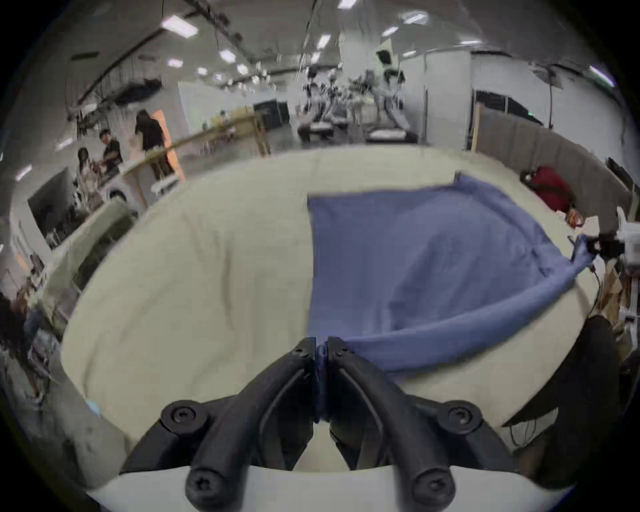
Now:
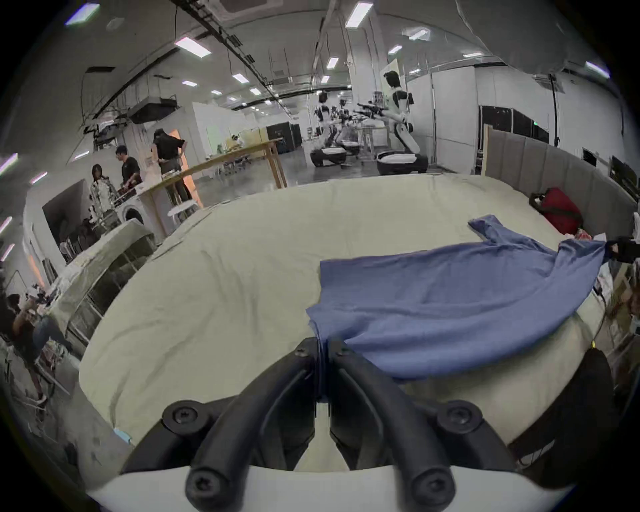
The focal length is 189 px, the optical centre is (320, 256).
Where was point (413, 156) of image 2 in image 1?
[403, 132]
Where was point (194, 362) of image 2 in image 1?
[166, 324]
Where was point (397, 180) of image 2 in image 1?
[387, 150]
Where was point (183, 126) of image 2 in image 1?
[167, 105]
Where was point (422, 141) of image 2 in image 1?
[412, 119]
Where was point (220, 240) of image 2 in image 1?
[201, 204]
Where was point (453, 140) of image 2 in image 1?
[444, 119]
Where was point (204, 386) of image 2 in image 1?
[175, 349]
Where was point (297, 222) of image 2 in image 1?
[282, 182]
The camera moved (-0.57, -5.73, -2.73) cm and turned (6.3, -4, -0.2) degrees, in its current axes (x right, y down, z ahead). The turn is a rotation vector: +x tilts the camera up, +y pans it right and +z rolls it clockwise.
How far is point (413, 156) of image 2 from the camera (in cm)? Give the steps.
Match in image 1: (403, 132)
Lens distortion: too large to triangulate
Depth ≈ 211.1 cm
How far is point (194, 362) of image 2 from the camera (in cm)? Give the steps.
Match in image 1: (166, 324)
Lens distortion: too large to triangulate
Depth ≈ 25.9 cm
